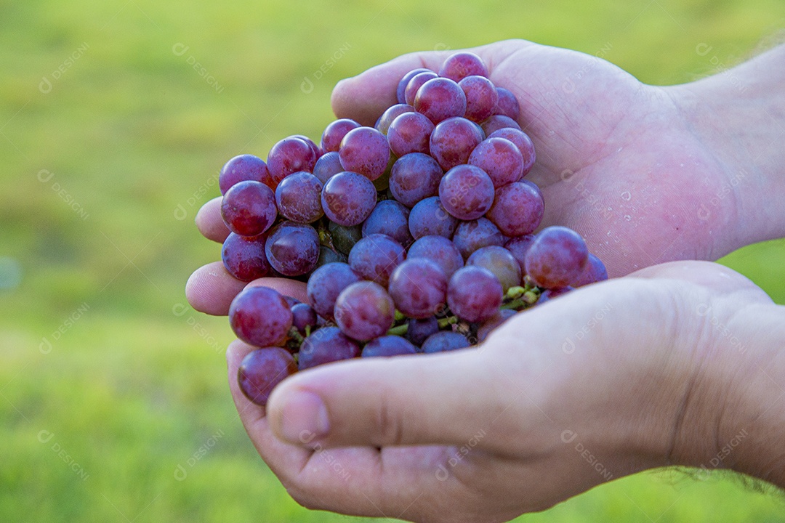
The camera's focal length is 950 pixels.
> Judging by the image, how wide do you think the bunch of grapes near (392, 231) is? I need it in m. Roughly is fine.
0.11 m
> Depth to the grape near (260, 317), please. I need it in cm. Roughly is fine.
28 cm
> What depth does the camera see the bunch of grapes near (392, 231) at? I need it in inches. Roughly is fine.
12 in
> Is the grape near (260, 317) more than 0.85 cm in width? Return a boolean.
true
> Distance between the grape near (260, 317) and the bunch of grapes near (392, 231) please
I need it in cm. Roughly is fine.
6 cm
